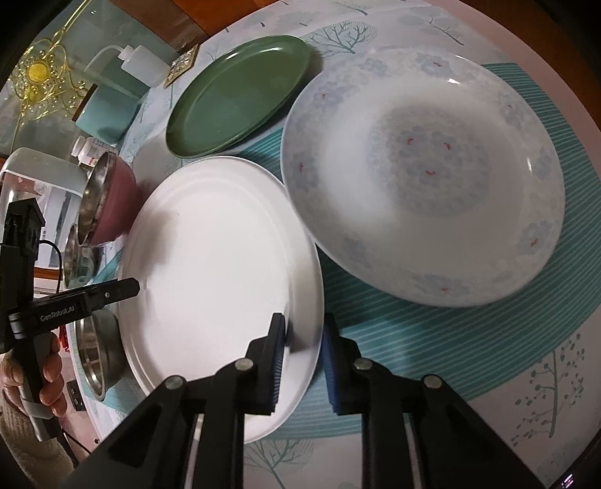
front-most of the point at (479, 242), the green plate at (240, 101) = point at (479, 242)
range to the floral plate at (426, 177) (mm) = 118
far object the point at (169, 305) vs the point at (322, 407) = point at (169, 305)
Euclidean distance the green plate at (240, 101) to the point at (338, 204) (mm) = 162
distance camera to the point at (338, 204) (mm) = 129
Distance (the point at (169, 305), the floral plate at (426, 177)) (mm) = 203
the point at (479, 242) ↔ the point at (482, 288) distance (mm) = 33
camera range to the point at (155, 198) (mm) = 183
